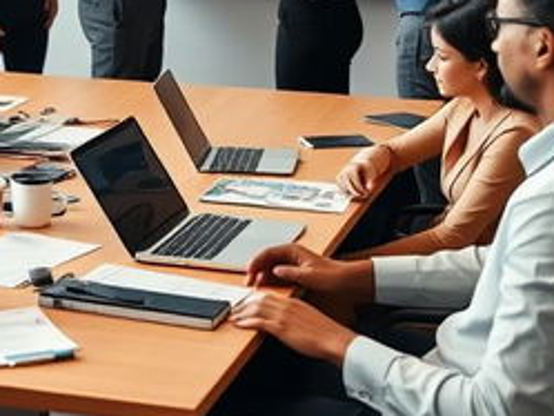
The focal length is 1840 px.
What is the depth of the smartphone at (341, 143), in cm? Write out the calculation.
Edge pixels: (300, 142), (373, 141)
Real size parallel to the image plane: about 18.0 cm
Apparent size = sqrt((373 - 300)^2 + (142 - 141)^2) = 73 px
Depth = focal length * real size / apparent size = 1840 * 18.0 / 73 = 453.7 cm
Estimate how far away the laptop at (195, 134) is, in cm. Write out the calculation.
Edge pixels: (153, 84), (296, 172)
Real size parallel to the image plane: about 38.3 cm
Apparent size = sqrt((296 - 153)^2 + (172 - 84)^2) = 168 px
Depth = focal length * real size / apparent size = 1840 * 38.3 / 168 = 419.5 cm
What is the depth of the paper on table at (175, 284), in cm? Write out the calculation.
Edge pixels: (88, 271), (246, 295)
Real size parallel to the image plane: about 27.8 cm
Apparent size = sqrt((246 - 88)^2 + (295 - 271)^2) = 160 px
Depth = focal length * real size / apparent size = 1840 * 27.8 / 160 = 319.7 cm
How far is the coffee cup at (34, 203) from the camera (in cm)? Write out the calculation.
Edge pixels: (30, 171), (30, 229)
Real size parallel to the image plane: about 11.5 cm
Apparent size = 229 - 171 = 58 px
Depth = focal length * real size / apparent size = 1840 * 11.5 / 58 = 364.8 cm
